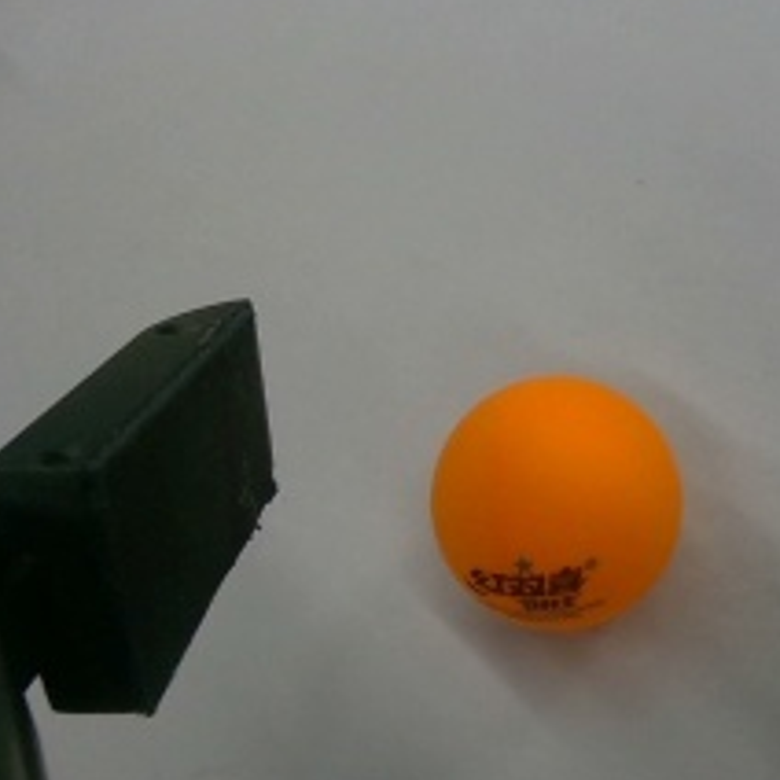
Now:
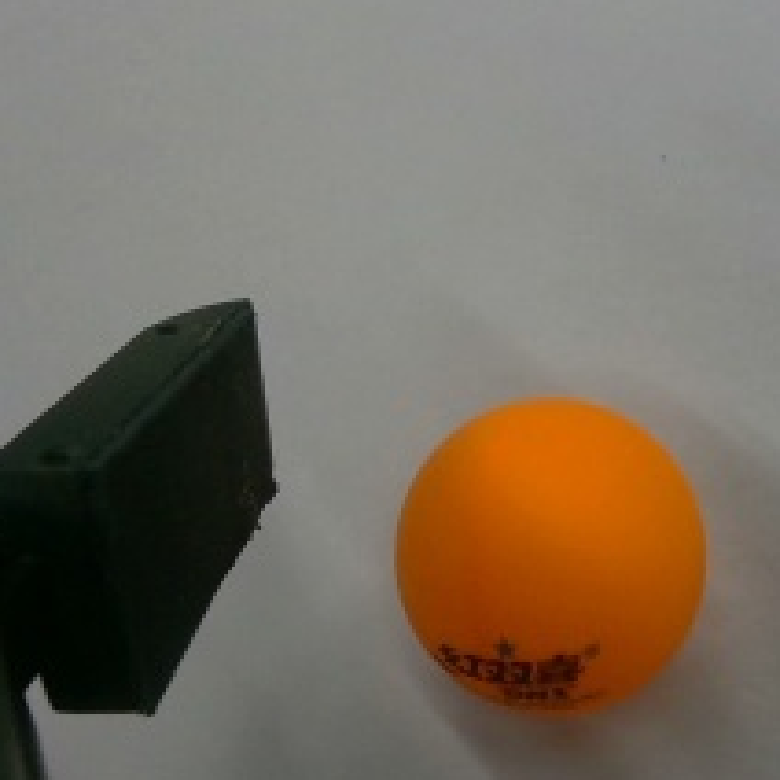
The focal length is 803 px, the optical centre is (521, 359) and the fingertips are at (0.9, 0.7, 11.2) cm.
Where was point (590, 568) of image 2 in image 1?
[590, 501]
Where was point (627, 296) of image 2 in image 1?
[620, 300]
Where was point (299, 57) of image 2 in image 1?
[316, 103]
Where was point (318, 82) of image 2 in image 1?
[334, 125]
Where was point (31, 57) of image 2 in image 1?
[82, 116]
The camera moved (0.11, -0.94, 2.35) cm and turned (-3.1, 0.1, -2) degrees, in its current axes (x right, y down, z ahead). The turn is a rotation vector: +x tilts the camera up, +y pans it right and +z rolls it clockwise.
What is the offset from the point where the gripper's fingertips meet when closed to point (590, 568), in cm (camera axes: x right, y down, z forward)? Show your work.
Match in image 1: (590, 501)
Lens distortion: small
With the camera's turn undone = (590, 501) rotated by (3.1, -0.1, 2) degrees = (584, 459)
Parallax in y = 459 - 568 = -109 px
Pixels from centre = 459 - 359 = 100 px
Depth = (focal length · move down - pixels from centre · move ahead) / parallax = (803 · (-0.94) - 100 · 2.35) / (-109) = (-754.82 - 235) / (-109) = -989.82 / (-109) = 9.1 cm
Right of the camera = (x - centre x) · depth / focal length = (590 - 521) · 9.1 / 803 = 0.8 cm
Down from the camera = (y - centre y) · depth / focal length = (568 - 359) · 9.1 / 803 = 2.4 cm
Offset = (right, down, depth) - fingertips = (0.8, 2.4, 9.1) - (0.9, 0.7, 11.2) = (-0.1, 1.7, -2.1) cm
Between the fingers? maybe
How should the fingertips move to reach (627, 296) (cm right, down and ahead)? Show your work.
Match in image 1: (620, 300)
Lens distortion: small
With the camera's turn undone = (620, 300) rotated by (3.1, -0.1, 2) degrees = (622, 260)
Parallax in y = 260 - 296 = -36 px
Pixels from centre = 260 - 359 = -99 px
Depth = (focal length · move down - pixels from centre · move ahead) / parallax = (803 · (-0.94) - (-99) · 2.35) / (-36) = (-754.82 - (-232.65)) / (-36) = -522.17 / (-36) = 14.5 cm
Right of the camera = (x - centre x) · depth / focal length = (627 - 521) · 14.5 / 803 = 1.9 cm
Down from the camera = (y - centre y) · depth / focal length = (296 - 359) · 14.5 / 803 = -1.1 cm
Offset = (right, down, depth) - fingertips = (1.9, -1.1, 14.5) - (0.9, 0.7, 11.2) = (1.0, -1.8, 3.3) cm
Between the fingers? no
